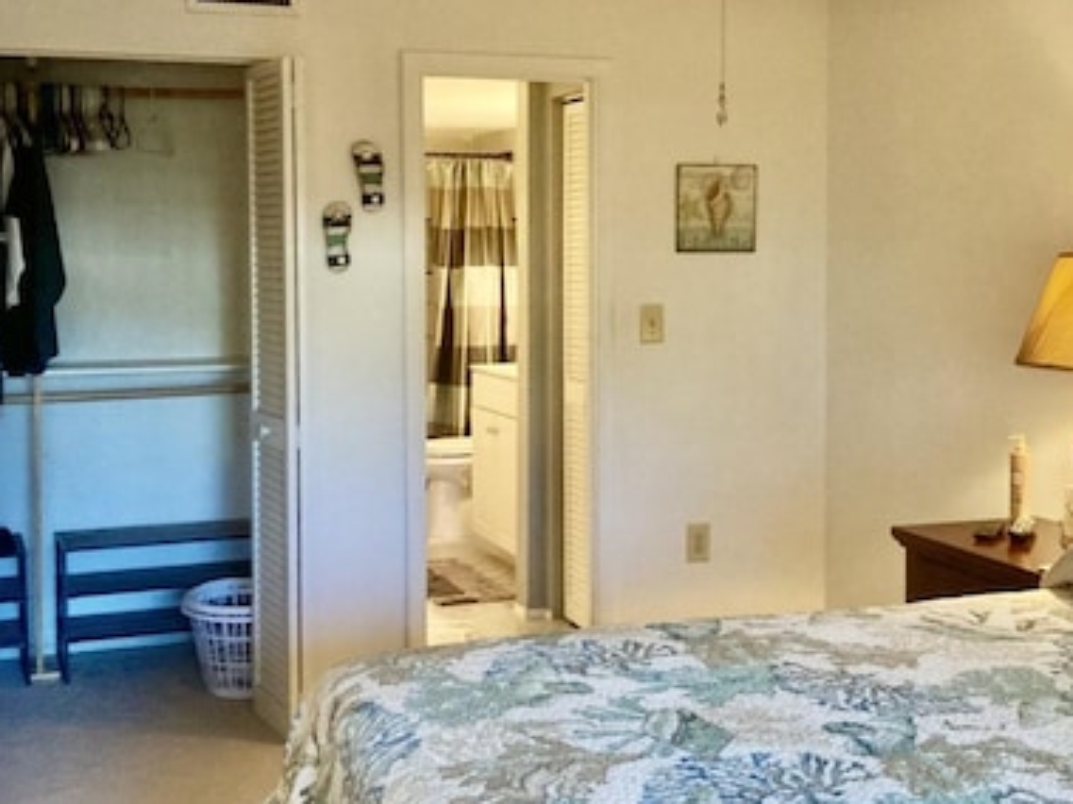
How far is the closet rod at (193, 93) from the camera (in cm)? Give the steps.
Edges: (128, 93), (245, 93)
Real size ≈ 43.0 cm
Size in pixels = 245 - 128 = 117 px
Focal length ≈ 1350 px
Depth = focal length × real size / size in pixels = 1350 × 43.0 / 117 = 496.2 cm
